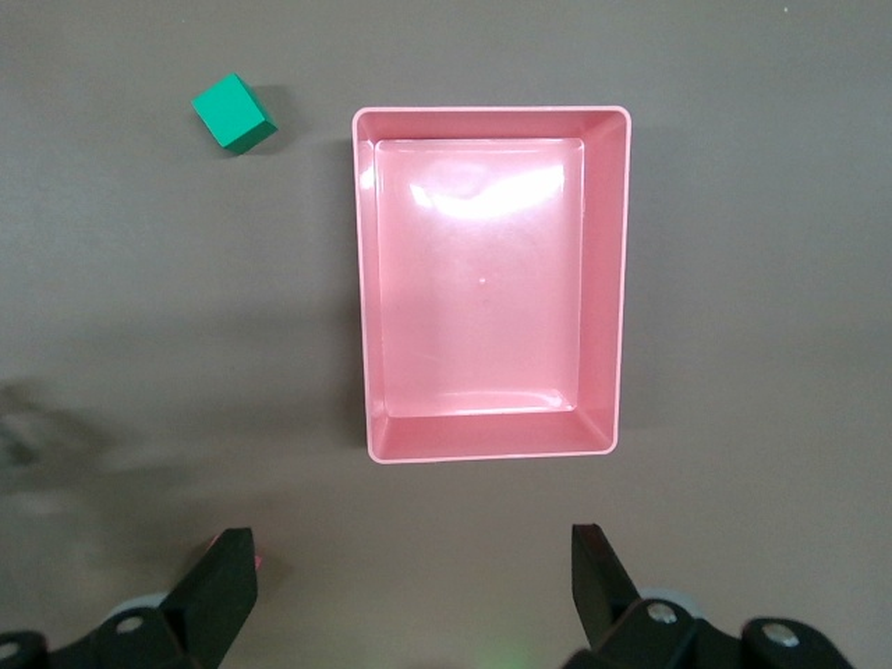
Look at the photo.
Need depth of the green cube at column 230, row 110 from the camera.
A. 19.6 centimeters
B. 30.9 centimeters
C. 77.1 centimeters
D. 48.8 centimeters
D. 48.8 centimeters
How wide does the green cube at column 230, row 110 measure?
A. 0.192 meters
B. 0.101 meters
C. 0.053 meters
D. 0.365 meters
C. 0.053 meters
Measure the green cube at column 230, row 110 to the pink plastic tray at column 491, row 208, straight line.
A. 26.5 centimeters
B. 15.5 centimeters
A. 26.5 centimeters
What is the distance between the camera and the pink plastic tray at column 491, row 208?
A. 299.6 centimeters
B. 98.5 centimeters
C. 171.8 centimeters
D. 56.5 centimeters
D. 56.5 centimeters
